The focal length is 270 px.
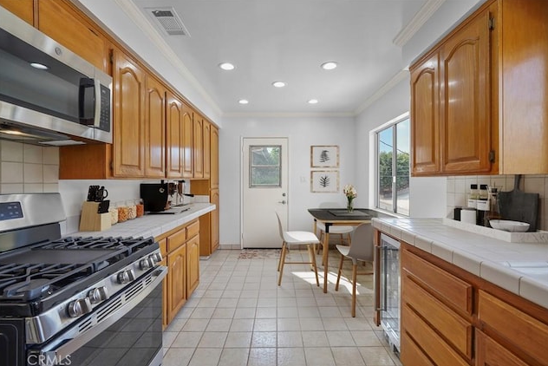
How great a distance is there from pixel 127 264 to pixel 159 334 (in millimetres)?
604

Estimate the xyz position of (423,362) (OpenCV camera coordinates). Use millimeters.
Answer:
(834, 999, 1484)

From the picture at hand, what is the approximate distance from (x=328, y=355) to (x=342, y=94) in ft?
10.4

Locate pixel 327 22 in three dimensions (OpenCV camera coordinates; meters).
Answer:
(0.40, -1.21, 2.02)

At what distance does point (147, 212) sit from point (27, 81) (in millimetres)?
1790

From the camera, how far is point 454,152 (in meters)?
1.66

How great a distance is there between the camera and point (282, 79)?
3.19 meters

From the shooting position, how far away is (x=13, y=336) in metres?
0.80

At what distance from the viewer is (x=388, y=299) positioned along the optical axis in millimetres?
2071

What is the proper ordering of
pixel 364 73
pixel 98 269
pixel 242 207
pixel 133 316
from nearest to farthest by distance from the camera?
pixel 98 269, pixel 133 316, pixel 364 73, pixel 242 207

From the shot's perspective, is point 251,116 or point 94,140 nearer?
point 94,140

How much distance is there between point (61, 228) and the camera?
5.69 feet

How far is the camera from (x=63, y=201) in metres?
1.77

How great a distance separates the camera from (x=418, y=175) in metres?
2.11

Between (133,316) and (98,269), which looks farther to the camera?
(133,316)

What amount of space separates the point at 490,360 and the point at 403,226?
888 mm

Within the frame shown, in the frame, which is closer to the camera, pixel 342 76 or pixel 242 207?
pixel 342 76

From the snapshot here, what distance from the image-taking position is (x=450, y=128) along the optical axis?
1691mm

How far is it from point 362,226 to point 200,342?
1.71 metres

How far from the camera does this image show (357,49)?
7.96 feet

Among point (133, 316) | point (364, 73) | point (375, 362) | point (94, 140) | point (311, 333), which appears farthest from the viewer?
point (364, 73)

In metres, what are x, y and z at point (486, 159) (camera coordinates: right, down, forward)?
(1.12, -0.13, 1.40)

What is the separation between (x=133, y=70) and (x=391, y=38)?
2088 millimetres
